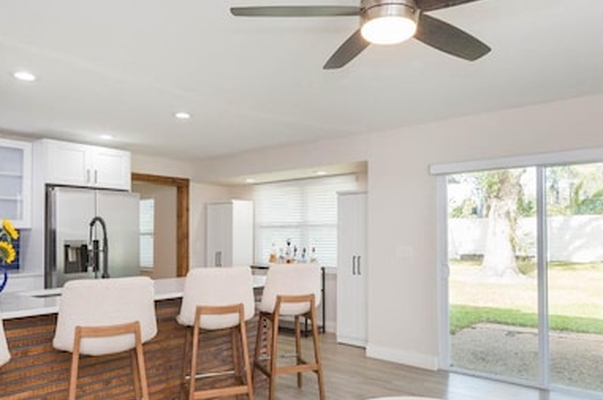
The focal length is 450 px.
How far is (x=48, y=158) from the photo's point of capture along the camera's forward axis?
16.1 ft

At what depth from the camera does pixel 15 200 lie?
4.84 m

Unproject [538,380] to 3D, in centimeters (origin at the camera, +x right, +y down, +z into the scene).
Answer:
(212, 161, 394)

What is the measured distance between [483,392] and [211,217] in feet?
15.1

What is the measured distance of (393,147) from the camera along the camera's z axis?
4.95 metres

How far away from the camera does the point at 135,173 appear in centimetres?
619

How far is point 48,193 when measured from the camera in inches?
193

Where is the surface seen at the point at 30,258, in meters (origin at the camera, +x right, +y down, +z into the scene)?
(-2.95, 0.65, 4.88)

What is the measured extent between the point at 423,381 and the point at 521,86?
2.63m

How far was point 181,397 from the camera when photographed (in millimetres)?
3187

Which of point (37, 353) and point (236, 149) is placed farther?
point (236, 149)

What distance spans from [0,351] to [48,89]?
91.2 inches

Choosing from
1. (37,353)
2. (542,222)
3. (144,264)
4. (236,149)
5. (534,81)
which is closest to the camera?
(37,353)

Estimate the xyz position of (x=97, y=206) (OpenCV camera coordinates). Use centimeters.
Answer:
(-233, 9, 515)

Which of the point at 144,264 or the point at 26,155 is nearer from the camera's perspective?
the point at 26,155

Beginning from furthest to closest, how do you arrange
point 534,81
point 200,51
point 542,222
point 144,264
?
1. point 144,264
2. point 542,222
3. point 534,81
4. point 200,51

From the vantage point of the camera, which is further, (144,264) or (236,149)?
(144,264)

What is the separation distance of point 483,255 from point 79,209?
14.0 ft

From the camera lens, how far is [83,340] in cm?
228

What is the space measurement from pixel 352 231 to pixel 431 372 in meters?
1.92

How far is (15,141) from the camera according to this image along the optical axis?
4853 millimetres

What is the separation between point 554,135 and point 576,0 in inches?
74.7

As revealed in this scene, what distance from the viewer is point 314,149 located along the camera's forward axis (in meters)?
5.64
